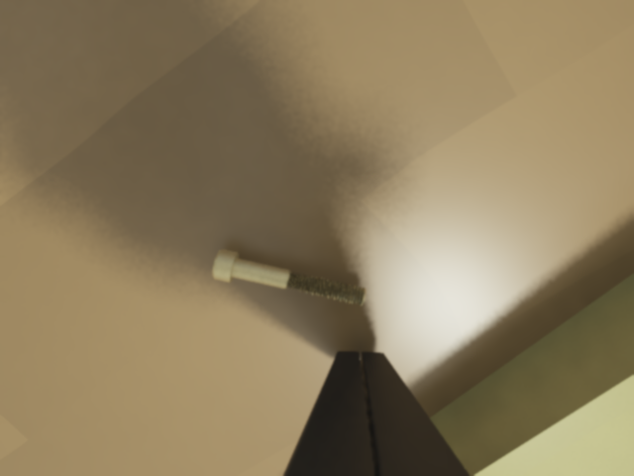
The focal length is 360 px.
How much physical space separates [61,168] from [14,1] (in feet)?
0.115

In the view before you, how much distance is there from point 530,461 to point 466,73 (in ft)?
0.302

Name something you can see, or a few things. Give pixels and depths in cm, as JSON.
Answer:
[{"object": "bolt", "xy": [282, 278], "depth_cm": 8.9}]

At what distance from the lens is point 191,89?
0.265 ft

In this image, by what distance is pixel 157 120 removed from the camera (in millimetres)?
83

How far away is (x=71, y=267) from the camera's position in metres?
0.096

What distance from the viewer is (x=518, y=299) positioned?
3.79 inches

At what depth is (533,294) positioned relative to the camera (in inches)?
3.76

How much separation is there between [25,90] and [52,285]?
0.050 meters

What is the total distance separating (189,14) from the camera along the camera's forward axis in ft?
0.249

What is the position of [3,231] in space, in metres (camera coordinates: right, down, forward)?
(-0.082, -0.002, 0.093)

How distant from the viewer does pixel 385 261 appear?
9.3 cm

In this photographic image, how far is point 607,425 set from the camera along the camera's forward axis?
106 mm

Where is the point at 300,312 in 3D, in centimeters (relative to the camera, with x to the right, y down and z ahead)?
(-0.5, 2.1, 9.9)

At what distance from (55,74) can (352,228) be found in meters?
0.076
